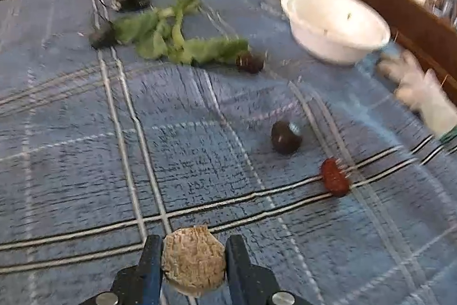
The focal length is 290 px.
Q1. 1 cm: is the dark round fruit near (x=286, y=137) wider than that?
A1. Yes.

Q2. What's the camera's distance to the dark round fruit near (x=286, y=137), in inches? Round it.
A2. Approx. 8 in.

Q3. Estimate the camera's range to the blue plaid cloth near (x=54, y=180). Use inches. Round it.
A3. Approx. 7 in.

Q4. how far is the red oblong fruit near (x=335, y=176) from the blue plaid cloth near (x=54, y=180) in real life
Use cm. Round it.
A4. Approx. 19 cm.

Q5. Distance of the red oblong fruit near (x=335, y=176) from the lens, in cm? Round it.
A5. Approx. 19 cm.

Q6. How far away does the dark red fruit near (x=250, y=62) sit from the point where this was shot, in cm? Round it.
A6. Approx. 28 cm.

